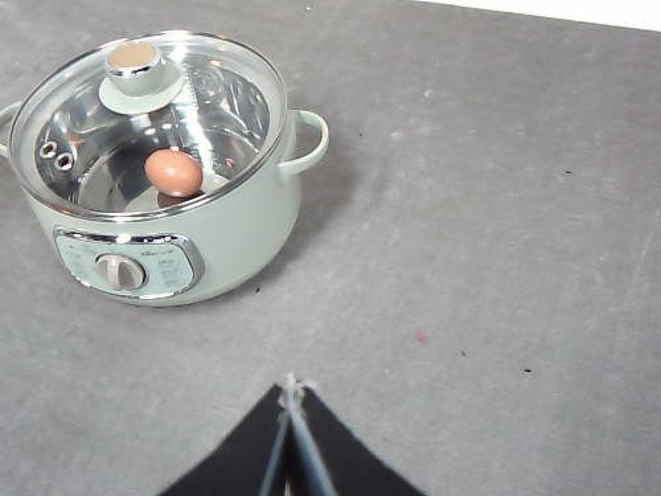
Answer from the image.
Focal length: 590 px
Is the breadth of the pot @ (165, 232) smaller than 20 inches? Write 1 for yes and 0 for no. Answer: 1
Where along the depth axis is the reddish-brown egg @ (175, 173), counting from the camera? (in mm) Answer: About 520 millimeters from the camera.
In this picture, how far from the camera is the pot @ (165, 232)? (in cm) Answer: About 45.6 centimeters.
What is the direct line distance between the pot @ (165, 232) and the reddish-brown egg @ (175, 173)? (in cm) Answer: About 8.5 centimeters apart.
